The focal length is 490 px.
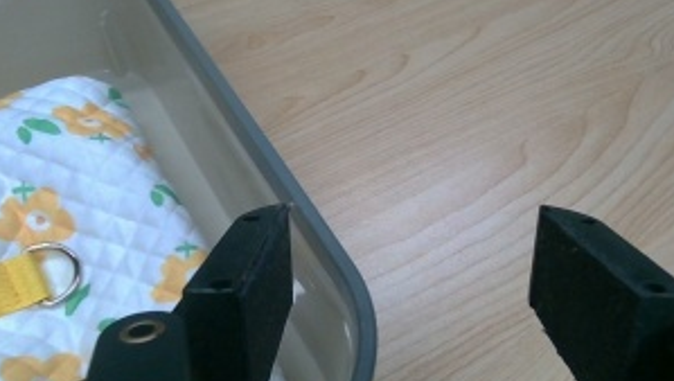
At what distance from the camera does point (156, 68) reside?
0.836ft

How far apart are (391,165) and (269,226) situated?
0.181 meters

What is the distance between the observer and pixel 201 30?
327 millimetres

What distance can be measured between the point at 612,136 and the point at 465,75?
96mm

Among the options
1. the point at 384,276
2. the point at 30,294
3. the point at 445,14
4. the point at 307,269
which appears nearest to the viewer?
the point at 307,269

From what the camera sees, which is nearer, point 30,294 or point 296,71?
point 30,294

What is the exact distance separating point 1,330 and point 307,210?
0.124m

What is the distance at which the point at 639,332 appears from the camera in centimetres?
6.6

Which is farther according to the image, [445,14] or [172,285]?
[445,14]

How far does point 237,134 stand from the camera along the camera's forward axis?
0.553 ft

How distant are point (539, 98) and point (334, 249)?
0.734 feet

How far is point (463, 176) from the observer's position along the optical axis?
0.866 feet

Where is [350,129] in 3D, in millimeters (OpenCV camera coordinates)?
(8, -34, 281)

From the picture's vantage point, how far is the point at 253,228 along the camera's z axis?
3.57 inches

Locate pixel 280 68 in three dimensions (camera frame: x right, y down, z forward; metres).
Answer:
(-0.034, -0.075, 0.309)

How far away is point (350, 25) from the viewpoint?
0.336 meters

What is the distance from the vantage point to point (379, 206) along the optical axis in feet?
0.823
